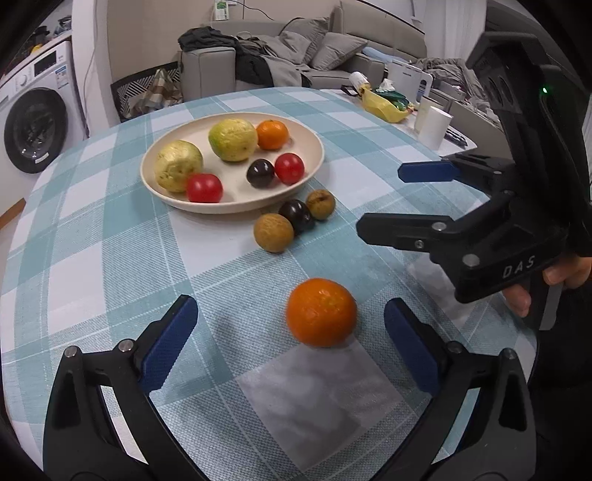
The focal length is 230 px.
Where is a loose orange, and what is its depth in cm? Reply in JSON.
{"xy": [321, 311], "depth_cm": 10.8}
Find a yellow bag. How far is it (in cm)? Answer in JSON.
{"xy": [381, 106], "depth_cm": 60.3}
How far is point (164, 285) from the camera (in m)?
0.14
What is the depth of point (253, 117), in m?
0.28
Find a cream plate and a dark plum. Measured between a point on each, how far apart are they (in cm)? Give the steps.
Cream plate: pixel (232, 183), depth ≈ 21.4 cm
Dark plum: pixel (296, 215), depth ≈ 16.9 cm
Offset in the image plane ≈ 7.0 cm
Depth offset = 21.4 − 16.9 = 4.5 cm
Distance = √(offset in the image plane² + depth offset²) = √(7.0² + 4.5²) = 8.3 cm
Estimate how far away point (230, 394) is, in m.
0.10
